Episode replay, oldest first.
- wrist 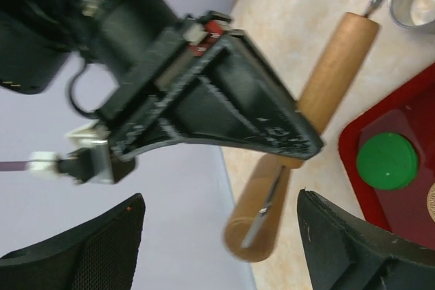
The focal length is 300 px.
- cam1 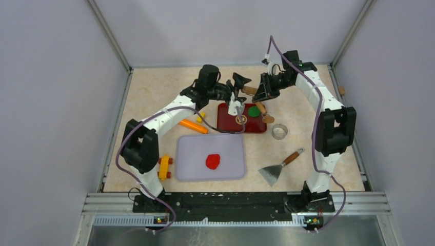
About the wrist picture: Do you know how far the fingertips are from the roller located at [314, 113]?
2.7 in
